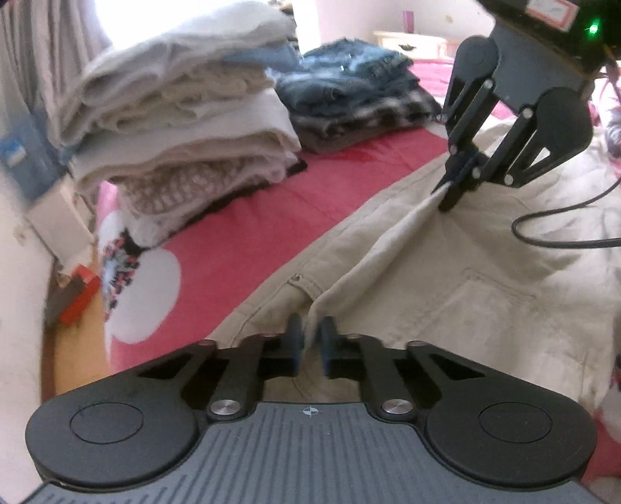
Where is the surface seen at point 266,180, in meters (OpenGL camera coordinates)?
(-0.050, 0.082, -0.315)

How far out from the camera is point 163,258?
0.269 meters

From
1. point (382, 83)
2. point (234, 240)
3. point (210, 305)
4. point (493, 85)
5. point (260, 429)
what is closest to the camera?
point (260, 429)

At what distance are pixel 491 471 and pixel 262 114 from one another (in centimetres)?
29.6

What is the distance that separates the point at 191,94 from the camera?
0.203m

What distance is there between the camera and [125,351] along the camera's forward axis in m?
0.207

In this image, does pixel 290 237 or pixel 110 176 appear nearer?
pixel 110 176

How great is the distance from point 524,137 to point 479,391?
17.9 centimetres

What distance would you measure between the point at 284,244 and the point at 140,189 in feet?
0.523

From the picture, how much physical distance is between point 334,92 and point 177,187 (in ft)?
0.723

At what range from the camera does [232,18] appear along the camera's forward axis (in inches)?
7.12

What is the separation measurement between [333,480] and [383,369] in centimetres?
4.3

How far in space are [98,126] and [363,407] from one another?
25.4 centimetres

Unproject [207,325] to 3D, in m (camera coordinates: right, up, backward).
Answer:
(-0.080, -0.055, -0.211)

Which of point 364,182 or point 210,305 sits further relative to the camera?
point 364,182

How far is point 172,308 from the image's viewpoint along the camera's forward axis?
22.7 cm

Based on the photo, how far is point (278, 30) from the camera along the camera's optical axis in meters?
0.201

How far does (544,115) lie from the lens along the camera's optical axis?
5.09 inches

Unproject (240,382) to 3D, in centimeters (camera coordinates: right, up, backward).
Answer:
(-1.9, -3.4, -7.1)

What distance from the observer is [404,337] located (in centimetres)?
15.5

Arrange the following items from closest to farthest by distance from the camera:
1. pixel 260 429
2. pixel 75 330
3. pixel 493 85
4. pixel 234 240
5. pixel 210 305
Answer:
pixel 260 429
pixel 493 85
pixel 210 305
pixel 234 240
pixel 75 330

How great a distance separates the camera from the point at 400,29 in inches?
57.06

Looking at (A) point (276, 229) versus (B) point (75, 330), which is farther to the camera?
(B) point (75, 330)
